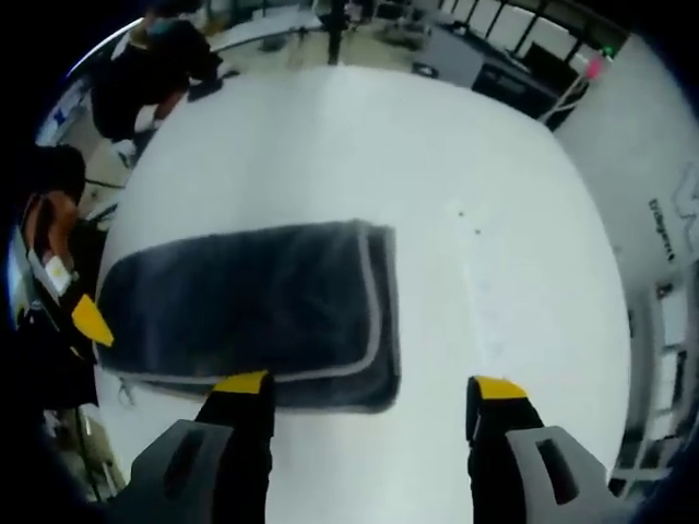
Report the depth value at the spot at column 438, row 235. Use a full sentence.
From the lens, the spot at column 438, row 235 is about 11 in away.
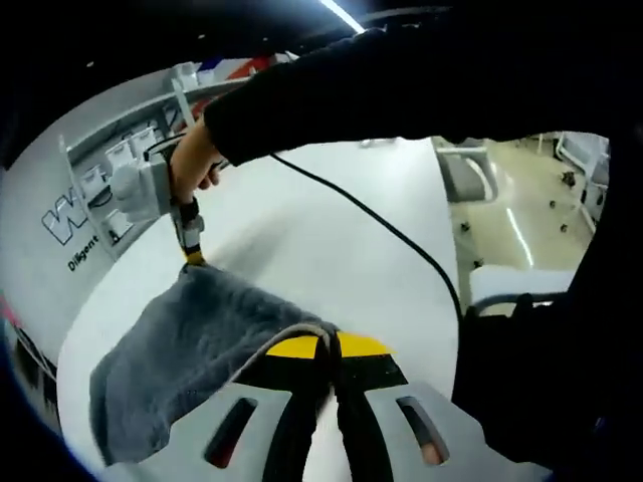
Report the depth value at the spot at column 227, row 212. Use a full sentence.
From the lens, the spot at column 227, row 212 is about 19 in away.
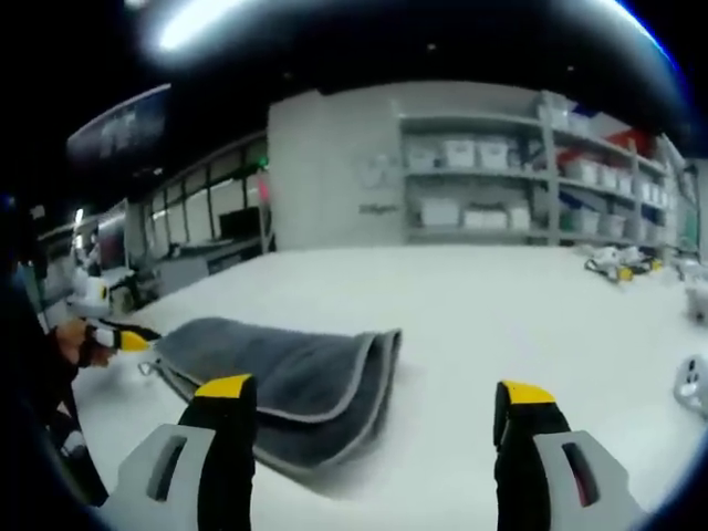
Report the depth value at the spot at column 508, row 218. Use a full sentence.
From the lens, the spot at column 508, row 218 is about 83 in away.
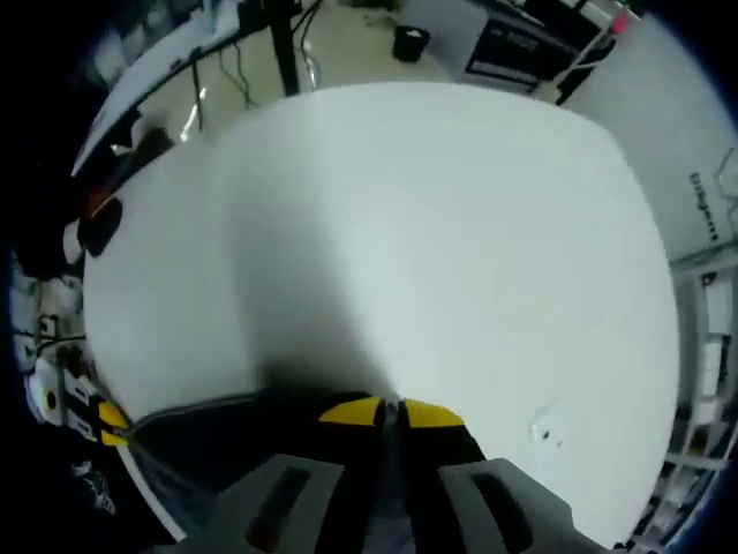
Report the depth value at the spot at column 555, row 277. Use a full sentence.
From the lens, the spot at column 555, row 277 is about 9 in away.
